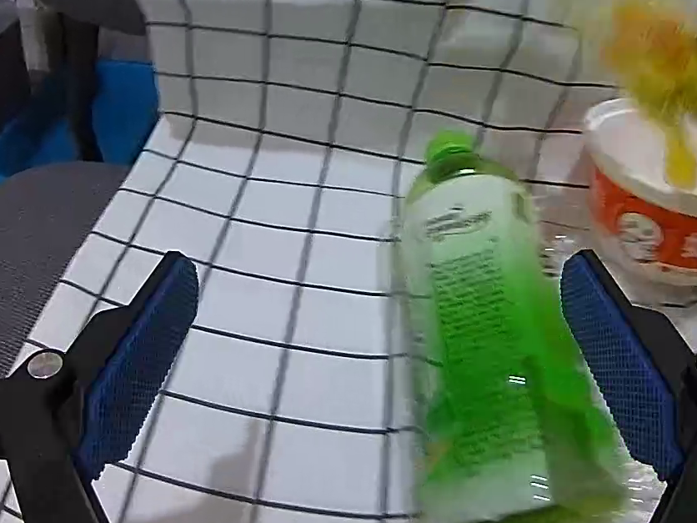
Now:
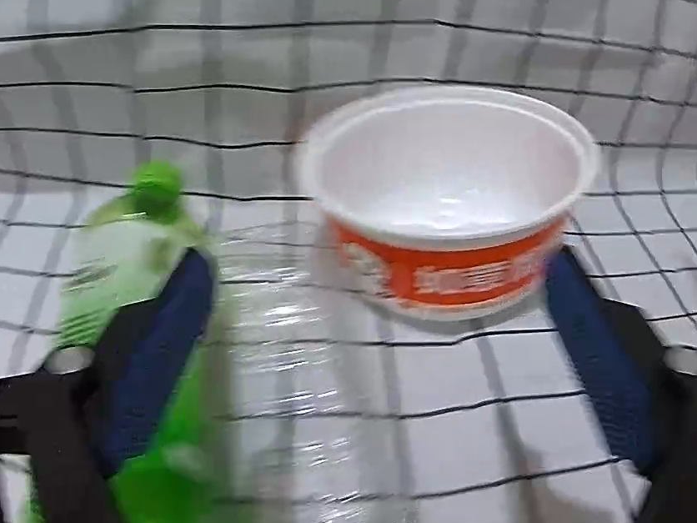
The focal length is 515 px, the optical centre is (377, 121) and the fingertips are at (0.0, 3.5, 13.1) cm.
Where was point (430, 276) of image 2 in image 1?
[696, 241]
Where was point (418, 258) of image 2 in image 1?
[692, 225]
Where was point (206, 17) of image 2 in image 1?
[522, 8]
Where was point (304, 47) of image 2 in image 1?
[583, 48]
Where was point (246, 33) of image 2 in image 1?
[546, 28]
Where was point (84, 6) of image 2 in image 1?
out of view
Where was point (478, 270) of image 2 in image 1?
out of view
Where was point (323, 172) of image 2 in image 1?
[607, 151]
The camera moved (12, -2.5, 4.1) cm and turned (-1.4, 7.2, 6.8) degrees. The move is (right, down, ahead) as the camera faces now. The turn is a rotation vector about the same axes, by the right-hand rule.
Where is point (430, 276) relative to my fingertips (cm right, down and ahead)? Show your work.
Same point in image 1: (696, 241)
Lens distortion: too large to triangulate
Depth by eye ≈ 20.5 cm
Right of the camera ≈ 2.2 cm
Down from the camera ≈ 6.4 cm
From the fingertips = (right, down, depth) - fingertips = (2.2, 6.4, 20.5) - (0.0, 3.5, 13.1) = (2.2, 2.9, 7.4) cm
Would the fingertips close on that exact spot? no
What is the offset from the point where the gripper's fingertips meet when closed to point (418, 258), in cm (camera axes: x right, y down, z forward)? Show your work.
Same point in image 1: (692, 225)
Lens distortion: too large to triangulate
Depth by eye ≈ 20.1 cm
Right of the camera ≈ 1.7 cm
Down from the camera ≈ 5.5 cm
From the fingertips = (right, down, depth) - fingertips = (1.7, 5.5, 20.1) - (0.0, 3.5, 13.1) = (1.7, 2.0, 7.0) cm
Would the fingertips close on that exact spot? no
